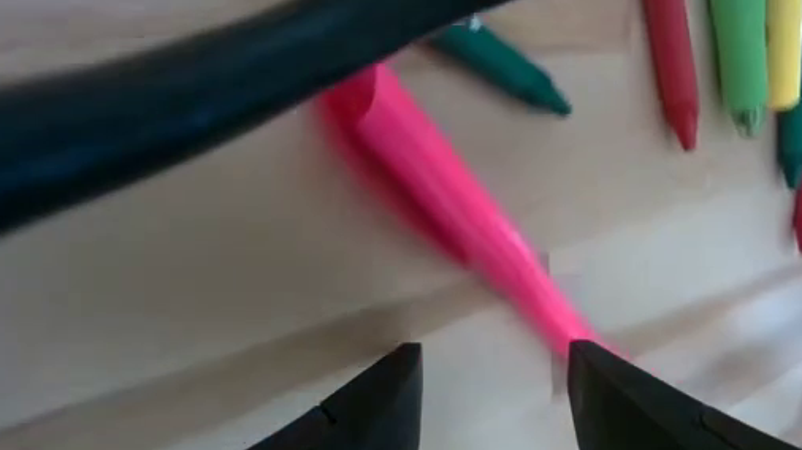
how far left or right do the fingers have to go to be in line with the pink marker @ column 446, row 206 About 1.1 cm to the left.
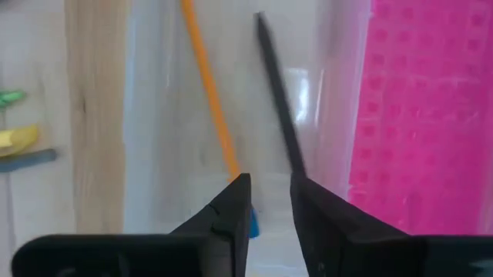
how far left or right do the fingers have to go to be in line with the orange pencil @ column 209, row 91 About 3.6 cm to the left.
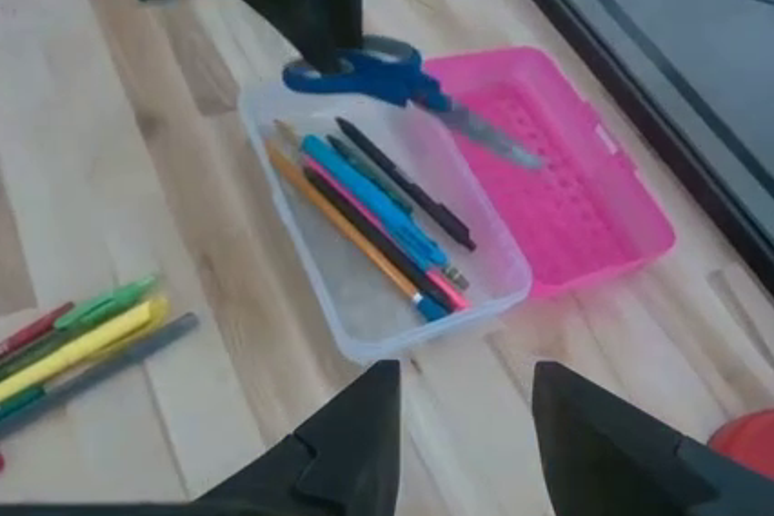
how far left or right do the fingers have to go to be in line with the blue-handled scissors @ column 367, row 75 About 3.6 cm to the left.
